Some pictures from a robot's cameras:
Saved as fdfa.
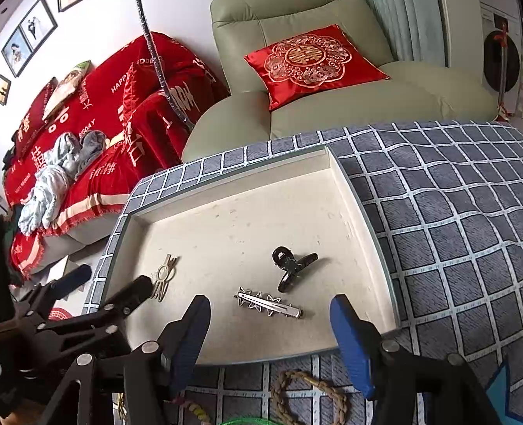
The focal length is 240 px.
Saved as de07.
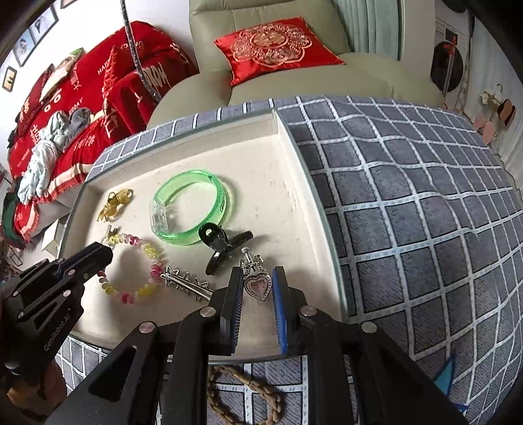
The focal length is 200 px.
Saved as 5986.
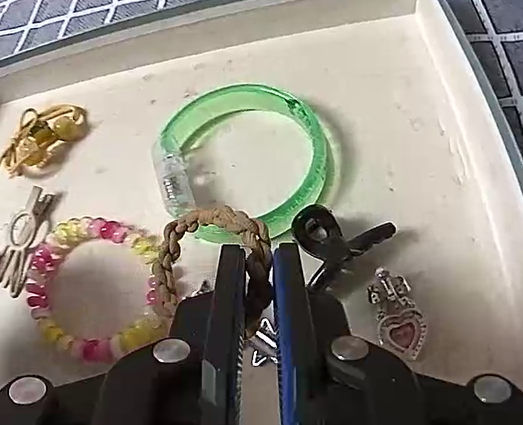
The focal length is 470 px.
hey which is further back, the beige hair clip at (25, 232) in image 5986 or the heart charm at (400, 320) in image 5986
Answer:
beige hair clip
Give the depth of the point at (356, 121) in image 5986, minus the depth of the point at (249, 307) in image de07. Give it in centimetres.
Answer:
7.4
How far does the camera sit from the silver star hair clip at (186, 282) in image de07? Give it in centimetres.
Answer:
13.9
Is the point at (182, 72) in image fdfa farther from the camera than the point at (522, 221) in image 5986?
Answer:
Yes.
